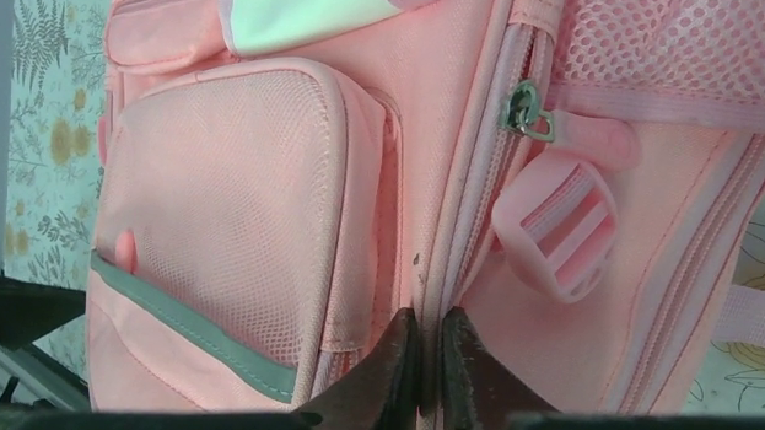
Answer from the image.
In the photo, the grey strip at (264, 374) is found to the left of the gripper.
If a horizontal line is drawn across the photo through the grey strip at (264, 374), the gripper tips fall above it.
